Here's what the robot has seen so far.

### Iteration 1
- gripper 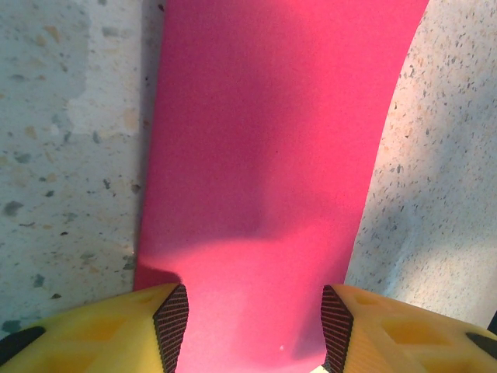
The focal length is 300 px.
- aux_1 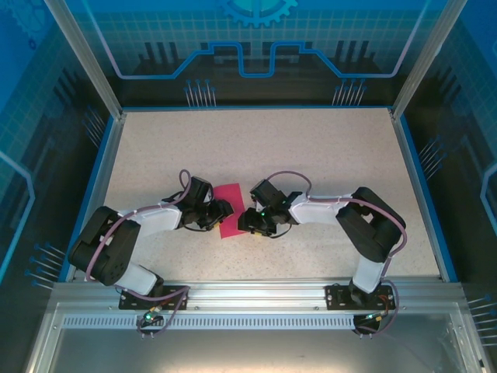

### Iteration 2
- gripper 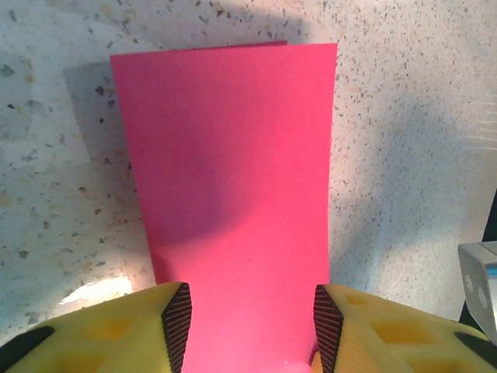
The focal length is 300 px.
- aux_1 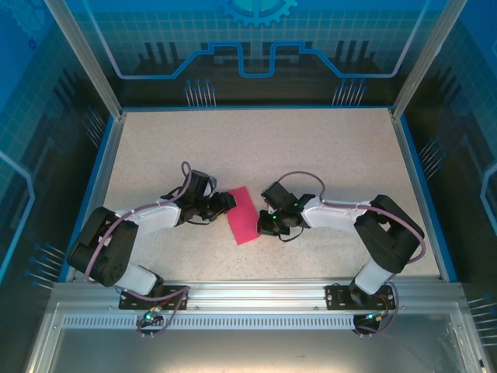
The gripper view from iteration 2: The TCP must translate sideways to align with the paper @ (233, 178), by 8 millimeters to the left.
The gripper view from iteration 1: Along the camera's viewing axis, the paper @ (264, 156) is 93 millimeters out.
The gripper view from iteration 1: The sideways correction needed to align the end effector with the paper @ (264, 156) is 3 millimeters to the right.
